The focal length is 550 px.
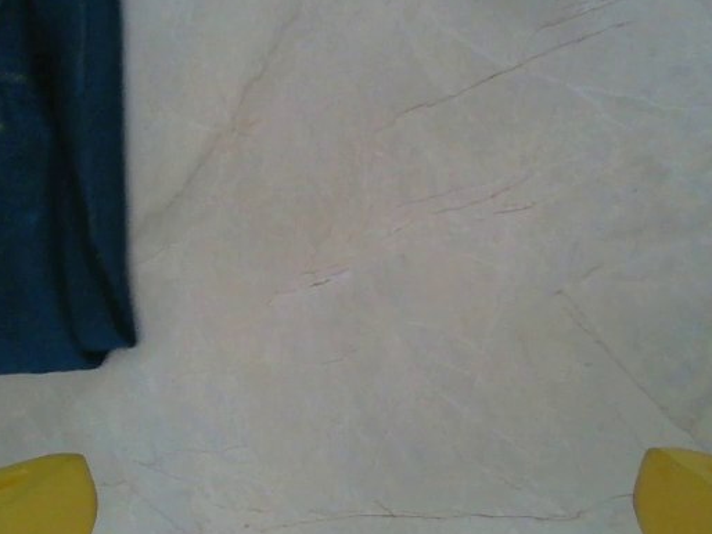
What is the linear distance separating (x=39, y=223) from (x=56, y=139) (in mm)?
42

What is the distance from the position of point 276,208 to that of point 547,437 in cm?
11.7

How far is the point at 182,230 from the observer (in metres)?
0.233

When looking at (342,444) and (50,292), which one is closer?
(342,444)

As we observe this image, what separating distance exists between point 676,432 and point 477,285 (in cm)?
5.9

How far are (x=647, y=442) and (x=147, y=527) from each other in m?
0.237

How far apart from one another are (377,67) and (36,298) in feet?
0.667

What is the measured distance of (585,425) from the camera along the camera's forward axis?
13.7 centimetres

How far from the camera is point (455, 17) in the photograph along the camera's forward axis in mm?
152

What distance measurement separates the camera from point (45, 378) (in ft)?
1.062

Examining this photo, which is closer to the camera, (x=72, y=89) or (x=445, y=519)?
(x=445, y=519)

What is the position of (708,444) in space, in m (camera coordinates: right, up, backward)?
(0.079, -0.040, -0.121)

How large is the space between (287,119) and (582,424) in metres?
0.135

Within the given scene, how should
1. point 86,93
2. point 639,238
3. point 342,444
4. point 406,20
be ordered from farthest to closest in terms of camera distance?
point 86,93, point 342,444, point 406,20, point 639,238

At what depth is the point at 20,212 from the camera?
10.30 inches

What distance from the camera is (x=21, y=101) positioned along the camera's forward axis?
0.263 metres

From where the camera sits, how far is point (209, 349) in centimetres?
22.6

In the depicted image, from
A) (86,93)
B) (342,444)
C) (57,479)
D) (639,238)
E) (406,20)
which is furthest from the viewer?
(86,93)

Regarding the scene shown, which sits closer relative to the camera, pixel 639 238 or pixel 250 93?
pixel 639 238

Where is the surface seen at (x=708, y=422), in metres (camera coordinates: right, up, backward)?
(0.079, -0.035, -0.120)

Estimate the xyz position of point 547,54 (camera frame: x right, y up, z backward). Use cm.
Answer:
(4.8, 5.4, -13.8)

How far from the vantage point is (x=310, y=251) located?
0.189m

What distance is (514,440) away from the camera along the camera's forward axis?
0.148 m
